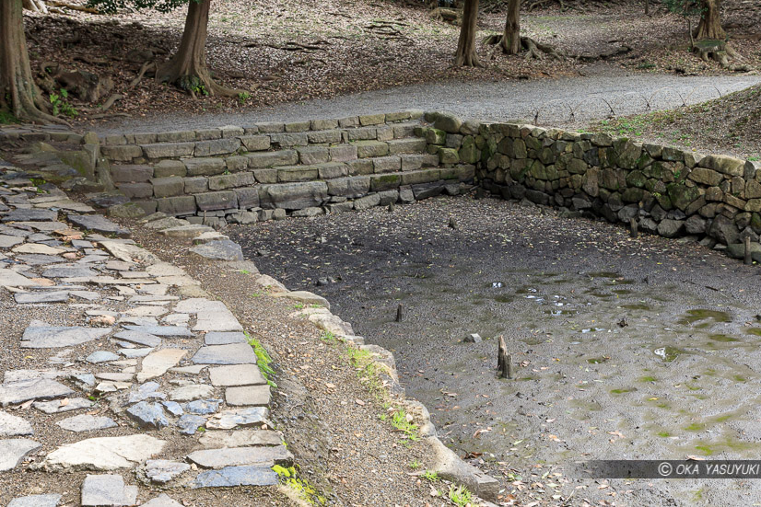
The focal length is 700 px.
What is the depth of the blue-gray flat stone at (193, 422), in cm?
295.3
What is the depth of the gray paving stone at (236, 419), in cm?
302.3
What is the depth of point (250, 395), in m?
3.213
